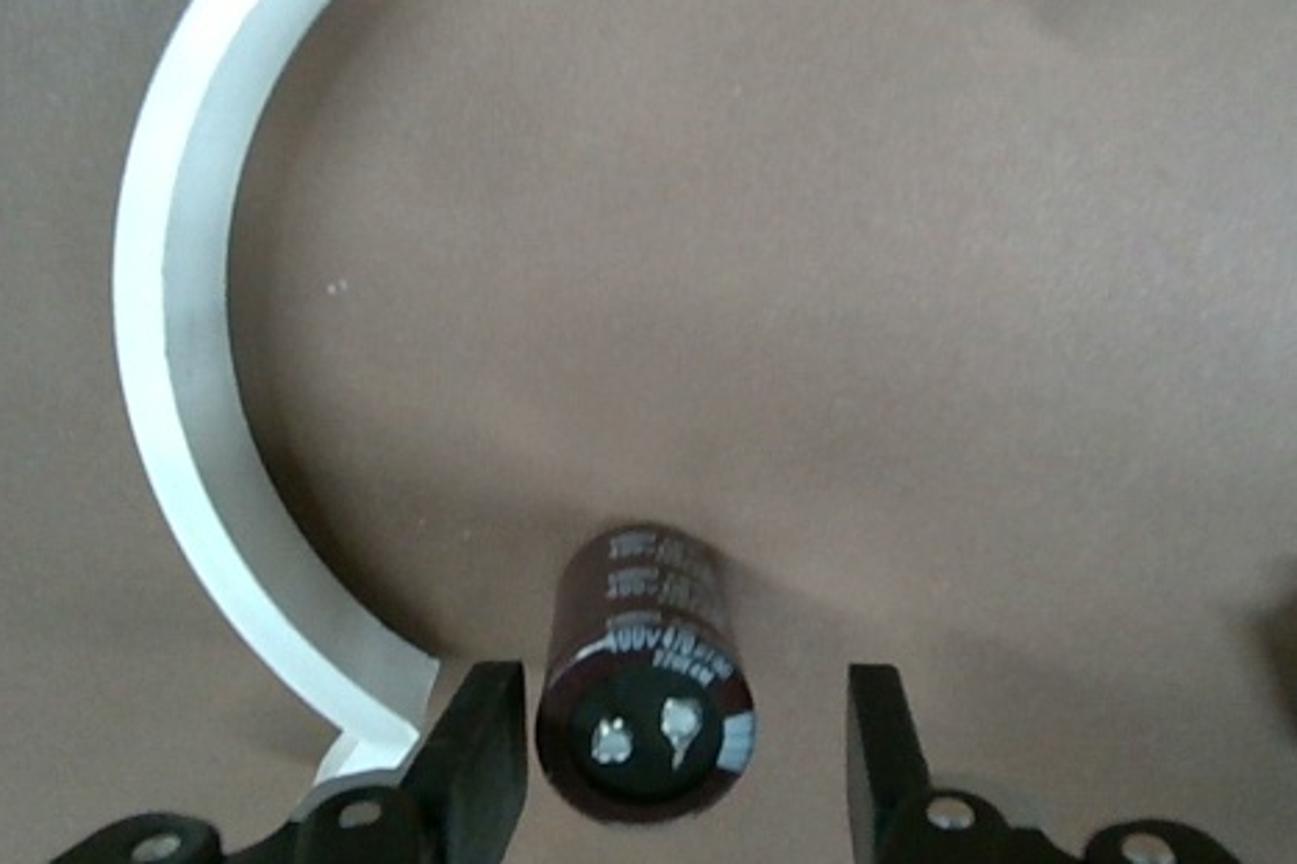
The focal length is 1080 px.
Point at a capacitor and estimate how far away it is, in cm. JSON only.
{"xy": [651, 676], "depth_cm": 14.0}
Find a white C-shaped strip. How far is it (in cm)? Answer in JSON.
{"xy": [215, 231], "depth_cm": 15.7}
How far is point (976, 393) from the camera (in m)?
0.187
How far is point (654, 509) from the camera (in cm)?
18.4
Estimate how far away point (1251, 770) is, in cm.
20.7
